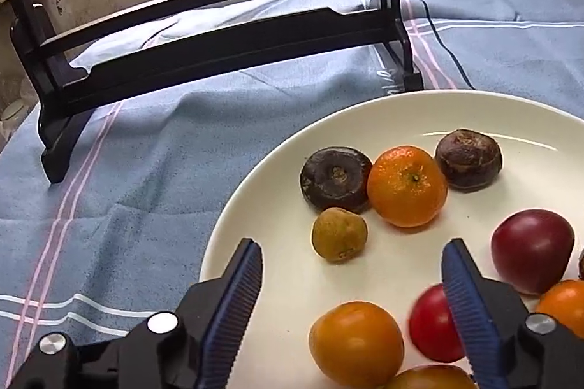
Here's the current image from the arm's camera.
Suppose the picture is drawn on a screen starting at its bottom row. Which shows up first, the small yellow-green fruit at x=339, y=237 or the red tomato at x=433, y=325? -> the red tomato
If you traced a finger across the picture starting from its right side, would it hit the small yellow-green fruit at x=339, y=237 after the red tomato at x=433, y=325? -> yes
If you cropped rows off the top of the photo one at a time, which of the small yellow-green fruit at x=339, y=237 or the red tomato at x=433, y=325 would disappear first? -> the small yellow-green fruit
Seen through the front of a slide of this image, which side holds the orange mandarin at x=406, y=186, right or left? -> right
